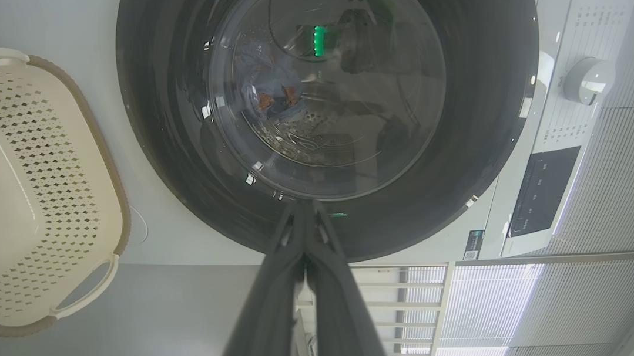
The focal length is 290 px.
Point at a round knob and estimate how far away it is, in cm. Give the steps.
Location: (590, 78)
Edge pixels: (584, 103), (595, 58)
Size in pixels = √((595 − 584)² + (103 − 58)²) = 46 px
Real size ≈ 5.5 cm
Depth = focal length × real size ÷ size in pixels = 290 × 5.5 ÷ 46 = 34.7 cm
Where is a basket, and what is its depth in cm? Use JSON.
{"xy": [34, 216], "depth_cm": 42.7}
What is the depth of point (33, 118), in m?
0.38
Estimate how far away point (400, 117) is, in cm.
36.8
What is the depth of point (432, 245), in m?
0.47
